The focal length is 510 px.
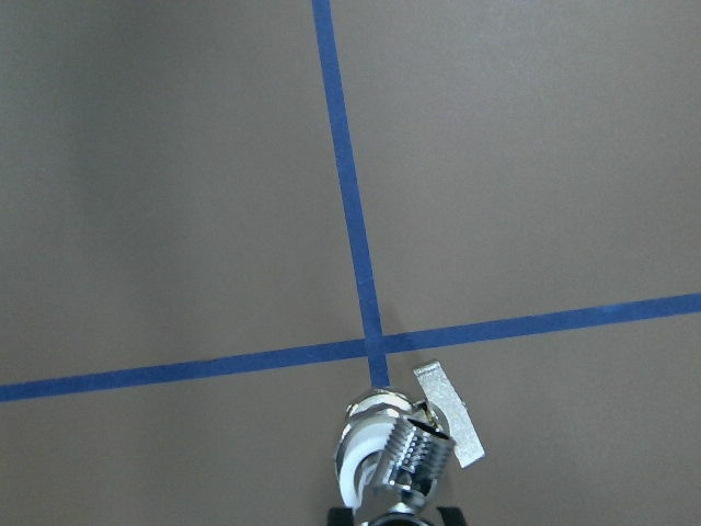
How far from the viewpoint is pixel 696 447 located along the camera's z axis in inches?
10.29

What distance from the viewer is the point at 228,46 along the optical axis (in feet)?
0.964

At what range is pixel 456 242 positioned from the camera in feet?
0.910

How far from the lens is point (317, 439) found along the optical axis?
279mm

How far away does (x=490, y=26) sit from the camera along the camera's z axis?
0.280 meters

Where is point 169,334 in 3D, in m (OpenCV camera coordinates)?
(-0.104, 0.042, 0.290)

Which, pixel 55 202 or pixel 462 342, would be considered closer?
pixel 462 342

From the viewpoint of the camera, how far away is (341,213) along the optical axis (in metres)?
0.284

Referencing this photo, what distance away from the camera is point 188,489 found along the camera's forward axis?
285 millimetres

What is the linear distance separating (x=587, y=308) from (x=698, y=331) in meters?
0.057

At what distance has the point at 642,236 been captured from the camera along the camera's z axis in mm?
268

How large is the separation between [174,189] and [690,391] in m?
0.302

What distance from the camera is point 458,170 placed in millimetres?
279

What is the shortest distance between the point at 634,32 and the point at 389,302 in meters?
0.198

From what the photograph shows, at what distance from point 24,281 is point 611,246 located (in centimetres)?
33.5

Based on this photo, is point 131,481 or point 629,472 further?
point 131,481

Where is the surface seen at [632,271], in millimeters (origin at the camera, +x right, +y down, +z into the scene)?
(150, 5, 268)

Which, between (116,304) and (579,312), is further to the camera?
(116,304)

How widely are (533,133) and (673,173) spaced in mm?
76

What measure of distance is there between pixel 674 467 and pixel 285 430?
0.206 m

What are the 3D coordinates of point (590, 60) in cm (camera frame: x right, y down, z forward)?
(13.1, -10.9, 27.5)
